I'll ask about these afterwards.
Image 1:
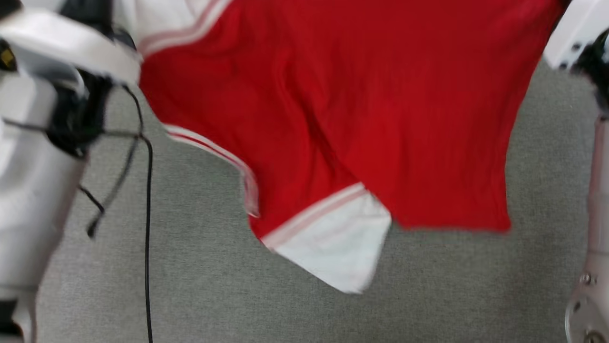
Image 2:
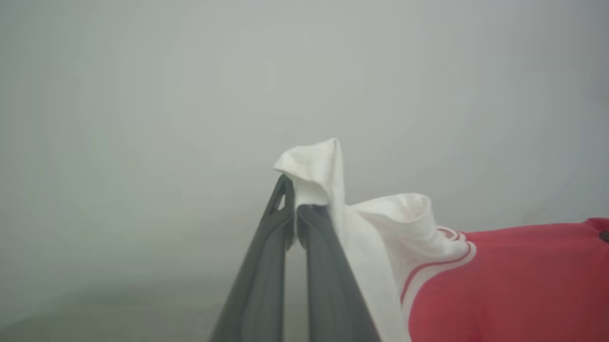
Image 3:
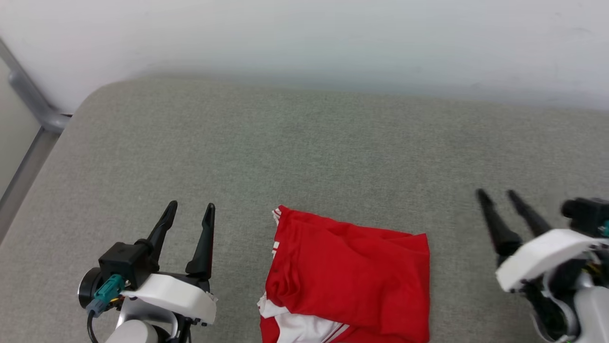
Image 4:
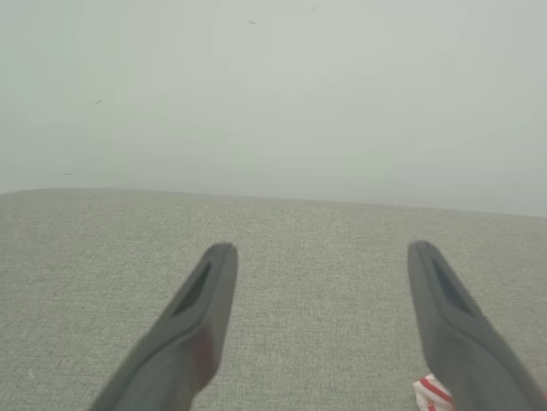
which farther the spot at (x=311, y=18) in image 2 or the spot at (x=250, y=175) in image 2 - The spot at (x=250, y=175) in image 2.
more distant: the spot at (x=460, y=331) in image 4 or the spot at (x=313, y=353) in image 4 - The spot at (x=313, y=353) in image 4.
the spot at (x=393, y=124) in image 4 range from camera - 60.5 centimetres.
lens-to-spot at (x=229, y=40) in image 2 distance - 34.9 centimetres.
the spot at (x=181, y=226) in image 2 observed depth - 43.0 centimetres.
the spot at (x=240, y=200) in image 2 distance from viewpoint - 43.4 centimetres.
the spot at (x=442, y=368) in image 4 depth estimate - 7.6 centimetres.
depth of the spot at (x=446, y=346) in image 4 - 7.4 centimetres.
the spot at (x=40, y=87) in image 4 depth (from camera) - 64.4 centimetres.
